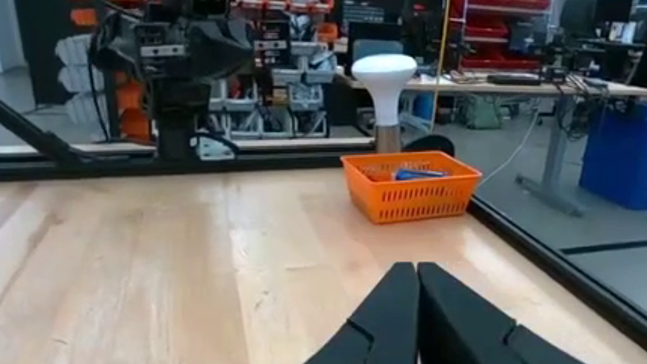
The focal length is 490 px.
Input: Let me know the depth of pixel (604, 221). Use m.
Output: Estimated at 2.209 m.
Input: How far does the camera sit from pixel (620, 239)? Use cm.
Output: Estimated at 206.8 cm.
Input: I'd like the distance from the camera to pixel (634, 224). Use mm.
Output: I'd estimate 2200 mm.
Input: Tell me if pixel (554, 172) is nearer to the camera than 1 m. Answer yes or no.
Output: no
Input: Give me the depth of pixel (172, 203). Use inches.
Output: About 18.1 in from the camera.
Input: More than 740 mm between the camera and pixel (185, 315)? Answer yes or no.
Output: no
